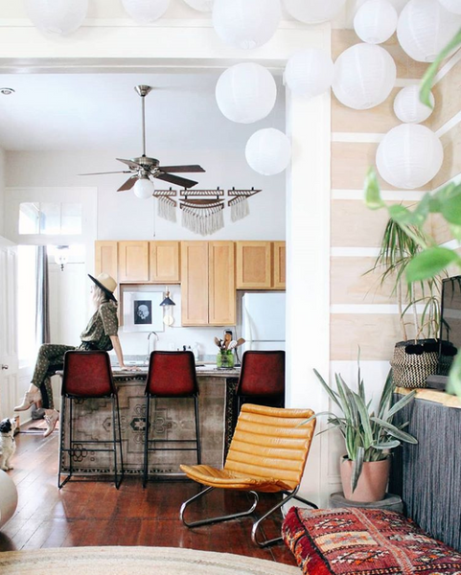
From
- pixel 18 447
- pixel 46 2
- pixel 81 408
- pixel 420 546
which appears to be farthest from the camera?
pixel 18 447

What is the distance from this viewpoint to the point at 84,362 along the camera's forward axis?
191 inches

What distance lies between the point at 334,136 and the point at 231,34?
3.12ft

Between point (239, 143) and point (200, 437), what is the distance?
4175 mm

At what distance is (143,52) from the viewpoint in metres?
3.78

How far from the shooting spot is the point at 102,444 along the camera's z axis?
5117mm

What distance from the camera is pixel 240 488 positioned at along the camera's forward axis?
339cm

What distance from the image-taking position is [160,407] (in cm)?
512

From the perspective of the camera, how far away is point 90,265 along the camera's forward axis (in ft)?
26.8

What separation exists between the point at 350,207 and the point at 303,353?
0.91 m

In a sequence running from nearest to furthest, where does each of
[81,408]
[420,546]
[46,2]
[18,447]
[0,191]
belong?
[420,546] → [46,2] → [81,408] → [18,447] → [0,191]

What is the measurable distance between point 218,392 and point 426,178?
8.20 feet

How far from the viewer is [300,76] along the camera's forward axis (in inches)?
135

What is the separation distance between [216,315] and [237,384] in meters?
2.85

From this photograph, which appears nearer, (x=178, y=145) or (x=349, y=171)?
(x=349, y=171)

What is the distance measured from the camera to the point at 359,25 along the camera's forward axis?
338 centimetres

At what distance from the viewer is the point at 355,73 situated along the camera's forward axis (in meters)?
3.40

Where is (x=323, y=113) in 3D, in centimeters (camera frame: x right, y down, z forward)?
(56, -104, 383)

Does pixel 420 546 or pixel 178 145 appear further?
pixel 178 145

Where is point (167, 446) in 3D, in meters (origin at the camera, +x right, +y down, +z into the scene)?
(-0.50, 1.26, 5.10)

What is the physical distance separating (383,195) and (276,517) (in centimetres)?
209

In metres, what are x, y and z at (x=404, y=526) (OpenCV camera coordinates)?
(0.79, 1.08, 2.90)

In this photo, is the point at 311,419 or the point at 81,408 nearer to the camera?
the point at 311,419
